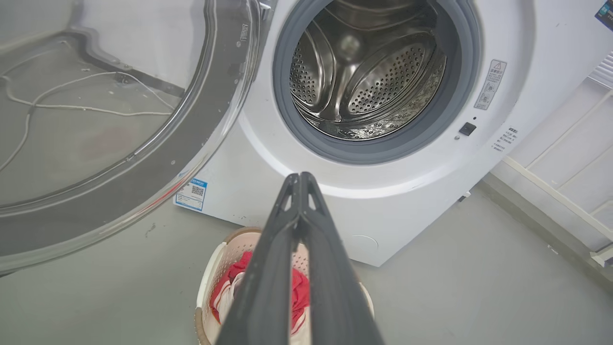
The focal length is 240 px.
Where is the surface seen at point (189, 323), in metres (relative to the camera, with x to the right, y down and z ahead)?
(-0.229, 0.309, 0.454)

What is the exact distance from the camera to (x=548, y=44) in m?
0.325

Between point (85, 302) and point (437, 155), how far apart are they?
738 mm

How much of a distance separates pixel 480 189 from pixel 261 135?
1619 millimetres

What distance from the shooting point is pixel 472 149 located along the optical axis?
0.446 meters

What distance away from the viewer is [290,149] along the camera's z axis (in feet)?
1.613

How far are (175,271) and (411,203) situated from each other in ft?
1.807

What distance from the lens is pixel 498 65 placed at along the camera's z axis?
365mm

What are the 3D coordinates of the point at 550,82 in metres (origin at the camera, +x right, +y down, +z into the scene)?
(0.399, -0.138, 0.354)

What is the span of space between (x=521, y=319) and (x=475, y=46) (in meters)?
1.002

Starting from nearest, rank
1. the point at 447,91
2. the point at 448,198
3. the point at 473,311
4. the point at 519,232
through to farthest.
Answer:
the point at 447,91 → the point at 448,198 → the point at 473,311 → the point at 519,232

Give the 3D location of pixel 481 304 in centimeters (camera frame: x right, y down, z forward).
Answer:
(61.2, 47.4, 78.1)

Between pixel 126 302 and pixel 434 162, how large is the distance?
675 millimetres

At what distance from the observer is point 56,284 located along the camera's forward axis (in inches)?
16.32

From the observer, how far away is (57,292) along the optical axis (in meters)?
0.408

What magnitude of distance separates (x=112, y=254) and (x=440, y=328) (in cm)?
86.9

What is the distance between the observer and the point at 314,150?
19.32 inches

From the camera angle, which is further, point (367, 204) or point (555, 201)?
point (555, 201)

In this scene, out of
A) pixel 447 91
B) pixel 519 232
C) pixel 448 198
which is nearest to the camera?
pixel 447 91

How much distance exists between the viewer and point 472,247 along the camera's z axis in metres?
1.008

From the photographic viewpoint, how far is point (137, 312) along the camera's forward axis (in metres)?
0.435

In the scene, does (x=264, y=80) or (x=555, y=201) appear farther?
(x=555, y=201)

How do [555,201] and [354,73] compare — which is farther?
[555,201]
